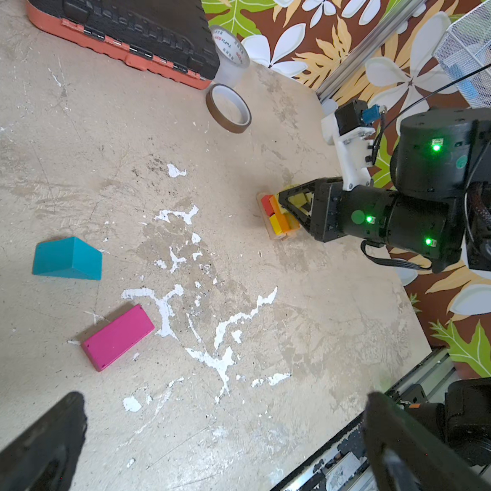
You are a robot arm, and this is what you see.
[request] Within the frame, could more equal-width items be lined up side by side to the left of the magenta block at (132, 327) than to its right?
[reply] no
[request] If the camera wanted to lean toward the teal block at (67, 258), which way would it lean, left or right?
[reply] left
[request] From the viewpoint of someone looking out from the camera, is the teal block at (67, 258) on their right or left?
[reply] left
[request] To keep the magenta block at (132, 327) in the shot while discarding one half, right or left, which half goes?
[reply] right
